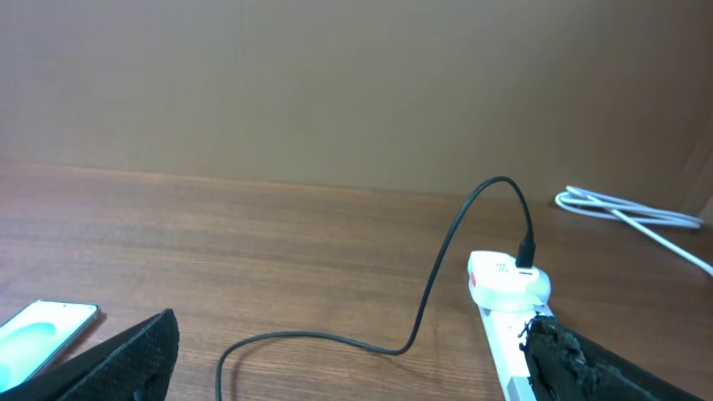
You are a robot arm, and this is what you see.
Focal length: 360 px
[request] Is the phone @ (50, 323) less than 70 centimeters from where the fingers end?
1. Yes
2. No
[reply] 1. Yes
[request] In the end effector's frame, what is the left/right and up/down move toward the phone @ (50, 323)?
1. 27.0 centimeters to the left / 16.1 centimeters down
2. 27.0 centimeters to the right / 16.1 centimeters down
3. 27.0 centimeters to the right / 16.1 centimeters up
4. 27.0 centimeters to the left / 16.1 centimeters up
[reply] 1. 27.0 centimeters to the left / 16.1 centimeters down
